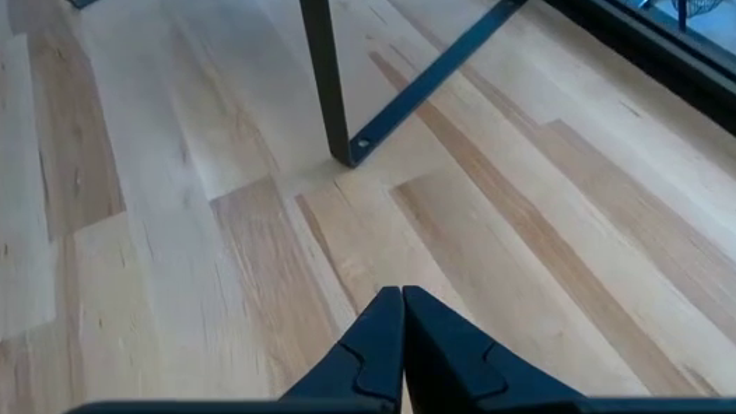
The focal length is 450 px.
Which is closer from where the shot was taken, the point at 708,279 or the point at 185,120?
the point at 708,279

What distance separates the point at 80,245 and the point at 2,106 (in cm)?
15.7

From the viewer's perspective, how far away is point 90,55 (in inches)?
13.77

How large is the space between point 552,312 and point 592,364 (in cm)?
2.6

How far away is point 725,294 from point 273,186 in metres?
0.23

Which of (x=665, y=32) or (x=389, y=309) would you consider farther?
(x=665, y=32)

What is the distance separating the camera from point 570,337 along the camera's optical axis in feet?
0.64

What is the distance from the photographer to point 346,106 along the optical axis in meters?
0.29

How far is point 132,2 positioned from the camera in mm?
392

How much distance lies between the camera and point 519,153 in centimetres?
26.0

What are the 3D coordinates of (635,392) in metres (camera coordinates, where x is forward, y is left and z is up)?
(0.181, -0.109, -0.075)

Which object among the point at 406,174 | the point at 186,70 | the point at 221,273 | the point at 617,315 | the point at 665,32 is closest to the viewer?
the point at 617,315

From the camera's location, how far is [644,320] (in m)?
0.20

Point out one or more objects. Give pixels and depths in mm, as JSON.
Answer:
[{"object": "stand", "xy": [400, 301], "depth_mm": 94}]

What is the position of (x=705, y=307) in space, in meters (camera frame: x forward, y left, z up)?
(0.199, -0.150, -0.045)

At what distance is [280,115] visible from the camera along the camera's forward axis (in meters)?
0.29

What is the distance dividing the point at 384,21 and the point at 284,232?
19.3 centimetres

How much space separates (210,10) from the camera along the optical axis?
373 mm
